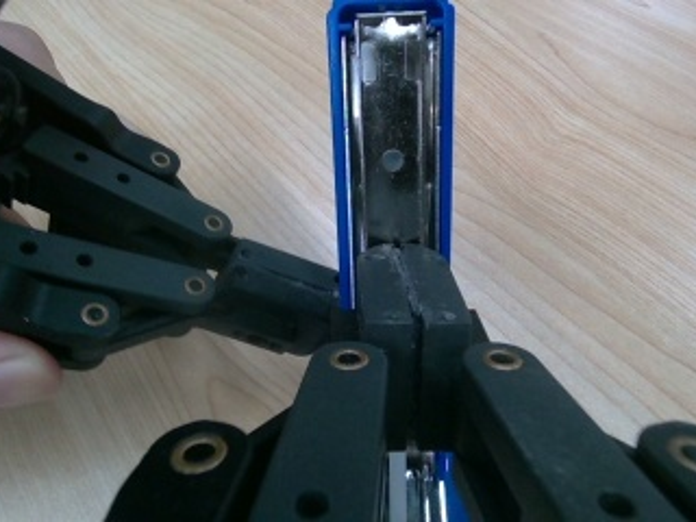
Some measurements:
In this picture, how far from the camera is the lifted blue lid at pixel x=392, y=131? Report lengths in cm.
roughly 9.0 cm
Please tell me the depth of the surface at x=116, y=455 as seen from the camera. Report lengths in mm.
roughly 157 mm
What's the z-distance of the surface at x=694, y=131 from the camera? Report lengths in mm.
roughly 202 mm
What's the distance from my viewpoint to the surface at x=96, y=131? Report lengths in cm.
roughly 11.4 cm
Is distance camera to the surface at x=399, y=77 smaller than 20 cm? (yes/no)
yes
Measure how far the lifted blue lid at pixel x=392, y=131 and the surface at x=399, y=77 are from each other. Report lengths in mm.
roughly 10 mm
